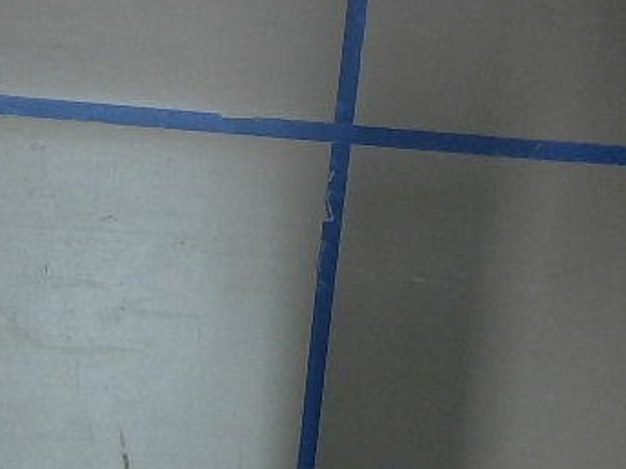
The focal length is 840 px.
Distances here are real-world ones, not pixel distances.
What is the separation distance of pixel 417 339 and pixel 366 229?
68 millimetres

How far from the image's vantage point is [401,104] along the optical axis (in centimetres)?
44.4

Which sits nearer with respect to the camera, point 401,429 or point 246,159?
point 246,159

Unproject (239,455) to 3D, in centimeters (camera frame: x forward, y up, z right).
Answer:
(47.4, -12.7, -4.2)

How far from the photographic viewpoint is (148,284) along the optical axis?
453 mm

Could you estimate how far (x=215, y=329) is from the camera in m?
0.46

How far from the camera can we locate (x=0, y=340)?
454 millimetres

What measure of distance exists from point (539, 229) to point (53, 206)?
0.852 ft

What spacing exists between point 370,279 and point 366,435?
0.299ft

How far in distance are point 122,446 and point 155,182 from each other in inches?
6.02

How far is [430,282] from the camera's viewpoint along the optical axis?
462mm

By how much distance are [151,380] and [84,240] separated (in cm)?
8.7

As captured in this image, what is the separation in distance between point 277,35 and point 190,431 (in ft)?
0.73

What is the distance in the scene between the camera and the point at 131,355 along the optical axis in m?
0.46

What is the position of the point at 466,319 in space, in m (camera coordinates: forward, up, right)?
(0.467, -0.047, 0.084)

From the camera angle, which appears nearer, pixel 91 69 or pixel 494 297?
pixel 91 69

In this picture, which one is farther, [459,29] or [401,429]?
[401,429]

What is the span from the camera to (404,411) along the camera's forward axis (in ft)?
1.56

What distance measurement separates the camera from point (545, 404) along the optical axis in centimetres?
47.8

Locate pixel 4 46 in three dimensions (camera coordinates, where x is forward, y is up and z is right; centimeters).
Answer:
(42.7, 9.7, -15.8)

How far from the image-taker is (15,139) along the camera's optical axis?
43.5cm
